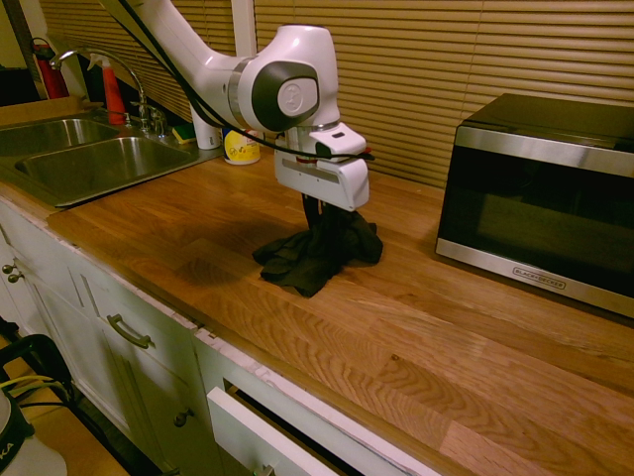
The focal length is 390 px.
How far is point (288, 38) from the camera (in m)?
0.504
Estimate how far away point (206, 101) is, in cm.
53.1
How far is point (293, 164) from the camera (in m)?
0.658
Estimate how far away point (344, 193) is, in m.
0.583
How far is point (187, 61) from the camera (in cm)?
50.5
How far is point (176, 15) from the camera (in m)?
0.474
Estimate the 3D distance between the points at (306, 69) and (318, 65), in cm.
4.2
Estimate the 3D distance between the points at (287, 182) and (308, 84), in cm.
21.5
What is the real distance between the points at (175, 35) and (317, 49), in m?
0.179
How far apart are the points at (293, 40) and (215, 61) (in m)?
0.111
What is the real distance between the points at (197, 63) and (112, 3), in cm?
14.1
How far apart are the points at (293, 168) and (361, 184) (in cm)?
14.0
